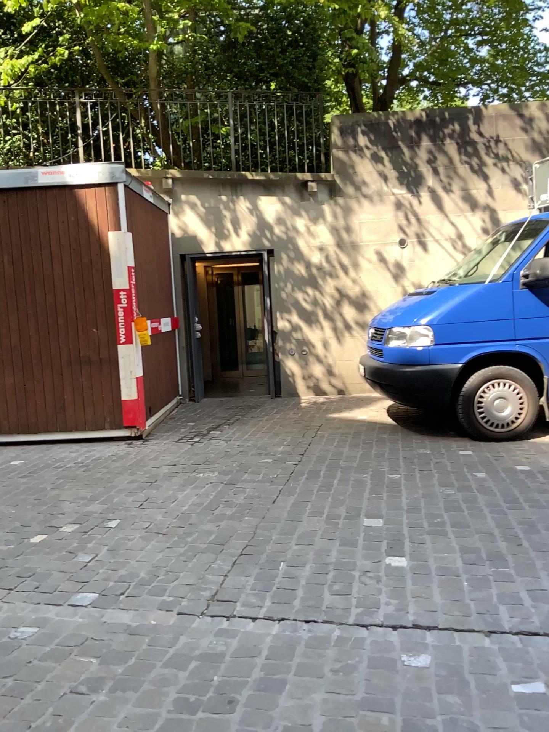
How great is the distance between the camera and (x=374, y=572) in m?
2.66

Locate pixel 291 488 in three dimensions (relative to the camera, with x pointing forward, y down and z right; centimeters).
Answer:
(389, 80, 10)

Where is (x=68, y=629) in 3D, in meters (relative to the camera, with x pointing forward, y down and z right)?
(2.29, 1.00, -0.78)

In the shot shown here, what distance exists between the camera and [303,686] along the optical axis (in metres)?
1.86

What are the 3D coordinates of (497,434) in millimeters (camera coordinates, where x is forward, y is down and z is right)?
(4918, 574, 1799)

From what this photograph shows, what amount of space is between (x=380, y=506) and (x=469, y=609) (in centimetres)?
118

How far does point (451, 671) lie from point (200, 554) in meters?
1.38

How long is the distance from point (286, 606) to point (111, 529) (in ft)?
4.36

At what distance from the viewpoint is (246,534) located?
10.4 ft

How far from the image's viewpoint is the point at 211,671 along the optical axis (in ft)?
6.40

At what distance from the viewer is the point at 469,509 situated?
3361 mm

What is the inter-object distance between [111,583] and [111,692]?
2.81 feet

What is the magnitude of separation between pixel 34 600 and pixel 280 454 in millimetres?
2423

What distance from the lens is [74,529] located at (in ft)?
11.0

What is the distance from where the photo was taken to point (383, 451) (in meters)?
4.66

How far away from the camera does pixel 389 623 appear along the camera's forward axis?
2232mm

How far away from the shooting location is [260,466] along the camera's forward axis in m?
4.44
